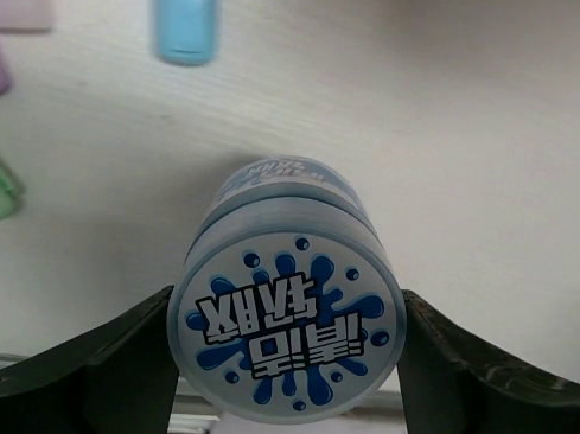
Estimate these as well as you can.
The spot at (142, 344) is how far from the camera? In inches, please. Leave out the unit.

4.4

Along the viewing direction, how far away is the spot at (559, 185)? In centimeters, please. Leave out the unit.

25.6

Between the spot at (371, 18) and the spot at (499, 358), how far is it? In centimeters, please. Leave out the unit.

16.3

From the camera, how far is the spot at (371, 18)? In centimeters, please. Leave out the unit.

20.5

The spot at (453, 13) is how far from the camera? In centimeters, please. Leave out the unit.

21.1

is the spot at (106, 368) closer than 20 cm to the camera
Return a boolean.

True

